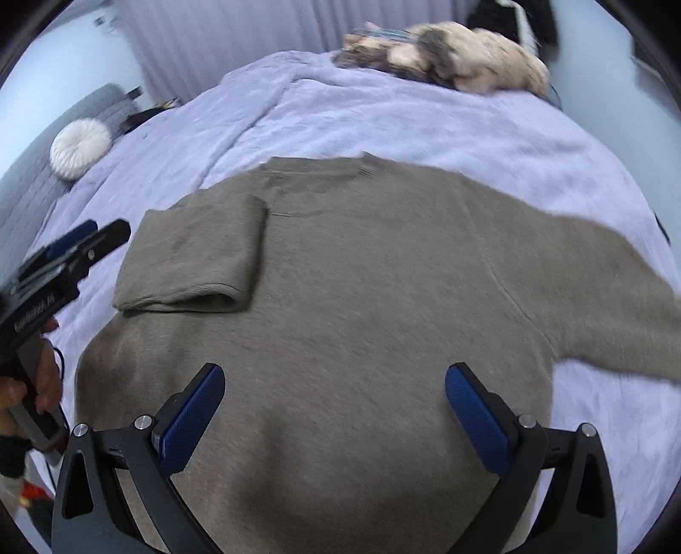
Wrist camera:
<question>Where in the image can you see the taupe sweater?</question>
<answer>(362, 307)</answer>
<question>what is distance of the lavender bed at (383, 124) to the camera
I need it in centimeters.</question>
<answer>Its depth is about 29.5 centimeters.</answer>
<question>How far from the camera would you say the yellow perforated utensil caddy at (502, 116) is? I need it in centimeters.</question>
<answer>I can't tell, because I don't see any yellow perforated utensil caddy.</answer>
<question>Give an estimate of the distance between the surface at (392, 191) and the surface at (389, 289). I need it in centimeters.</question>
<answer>That's roughly 10.7 centimeters.</answer>
